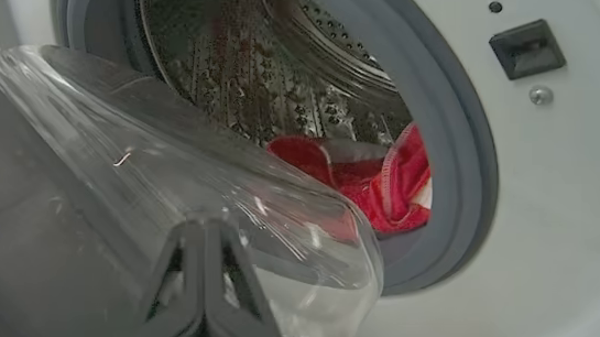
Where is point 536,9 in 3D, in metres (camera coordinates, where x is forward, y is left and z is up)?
(0.209, -0.082, 0.057)

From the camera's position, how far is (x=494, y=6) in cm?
21.6

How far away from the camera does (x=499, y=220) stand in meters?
0.291

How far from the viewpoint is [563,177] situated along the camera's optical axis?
0.836 feet

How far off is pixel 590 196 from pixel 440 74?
79 mm

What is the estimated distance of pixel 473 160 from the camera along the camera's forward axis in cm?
26.9

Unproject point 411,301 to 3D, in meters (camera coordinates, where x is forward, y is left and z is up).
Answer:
(0.377, -0.069, -0.086)

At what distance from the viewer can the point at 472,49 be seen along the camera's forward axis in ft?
0.764

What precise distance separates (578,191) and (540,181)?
0.015 meters

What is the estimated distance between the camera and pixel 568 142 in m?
0.241

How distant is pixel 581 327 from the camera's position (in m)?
0.307

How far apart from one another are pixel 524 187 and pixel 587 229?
0.098ft

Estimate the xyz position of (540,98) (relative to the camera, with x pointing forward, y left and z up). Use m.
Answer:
(0.234, -0.092, 0.028)

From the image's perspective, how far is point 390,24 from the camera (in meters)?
0.241

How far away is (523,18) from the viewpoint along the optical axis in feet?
0.702
